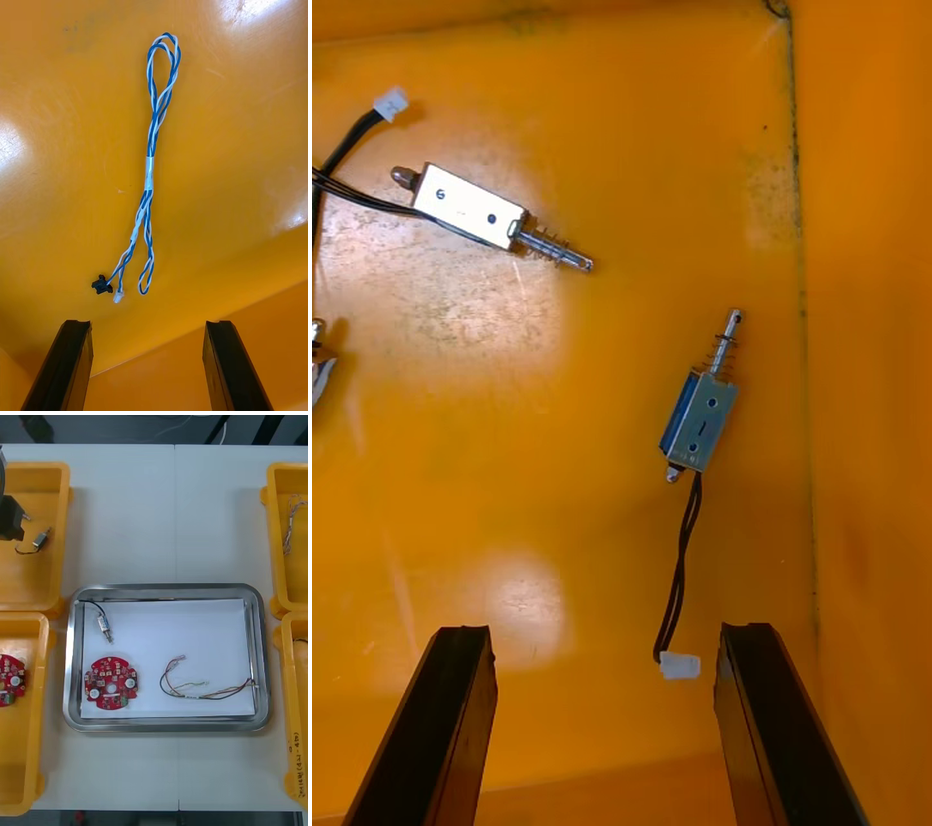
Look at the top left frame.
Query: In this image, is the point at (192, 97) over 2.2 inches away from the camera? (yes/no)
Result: yes
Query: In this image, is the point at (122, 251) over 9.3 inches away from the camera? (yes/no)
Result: no
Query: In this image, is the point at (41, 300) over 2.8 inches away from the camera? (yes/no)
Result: yes
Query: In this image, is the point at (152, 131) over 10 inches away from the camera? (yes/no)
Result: no
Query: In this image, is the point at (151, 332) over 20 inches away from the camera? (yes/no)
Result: no
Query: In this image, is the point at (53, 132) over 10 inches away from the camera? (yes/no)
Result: no
